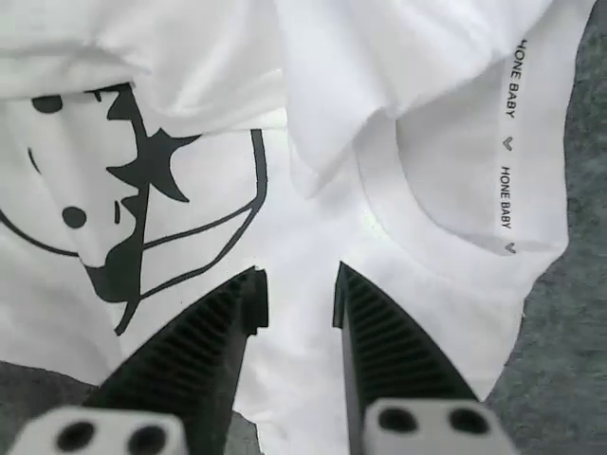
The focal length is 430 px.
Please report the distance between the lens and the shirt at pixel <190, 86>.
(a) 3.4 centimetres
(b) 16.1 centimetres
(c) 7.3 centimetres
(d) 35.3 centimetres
(b) 16.1 centimetres
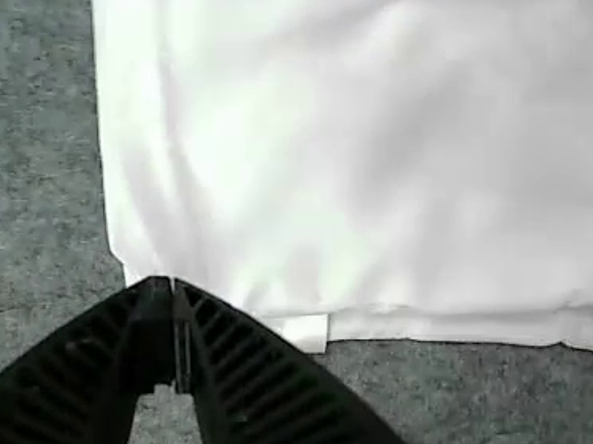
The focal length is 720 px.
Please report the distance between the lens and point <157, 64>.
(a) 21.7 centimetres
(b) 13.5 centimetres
(a) 21.7 centimetres
